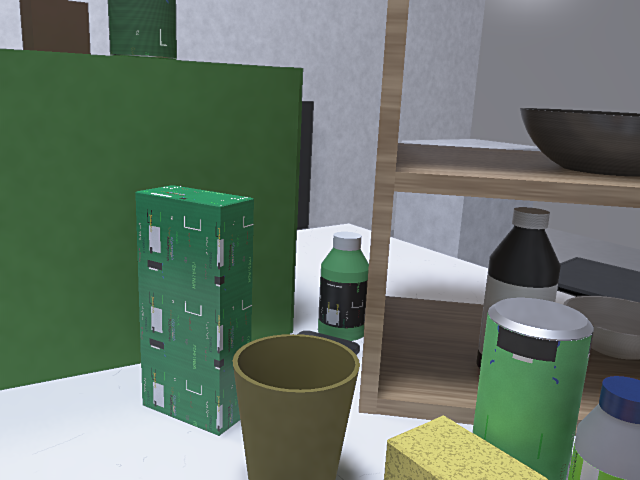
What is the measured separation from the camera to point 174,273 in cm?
43.2

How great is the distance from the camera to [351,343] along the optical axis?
598 millimetres

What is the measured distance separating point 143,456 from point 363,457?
6.21 inches

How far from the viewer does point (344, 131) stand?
4300 millimetres

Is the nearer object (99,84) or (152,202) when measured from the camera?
(152,202)

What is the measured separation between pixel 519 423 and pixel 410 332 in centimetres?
24.3

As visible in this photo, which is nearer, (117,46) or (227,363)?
(227,363)

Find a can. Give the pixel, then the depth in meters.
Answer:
[533, 382], 0.366 meters

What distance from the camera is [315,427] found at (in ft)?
1.12

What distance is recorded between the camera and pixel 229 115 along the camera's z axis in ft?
1.76

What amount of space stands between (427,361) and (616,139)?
252 mm

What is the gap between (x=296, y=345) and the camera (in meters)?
0.41

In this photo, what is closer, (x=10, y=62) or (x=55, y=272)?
(x=10, y=62)

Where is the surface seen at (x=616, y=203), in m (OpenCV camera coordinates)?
(0.213, -0.026, 0.420)

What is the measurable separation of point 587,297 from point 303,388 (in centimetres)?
38.4

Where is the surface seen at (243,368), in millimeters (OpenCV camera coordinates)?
(-50, 83, 380)

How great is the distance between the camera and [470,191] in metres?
0.43

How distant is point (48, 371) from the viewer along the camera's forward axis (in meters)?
0.51

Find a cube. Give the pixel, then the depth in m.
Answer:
[55, 26], 0.545 m
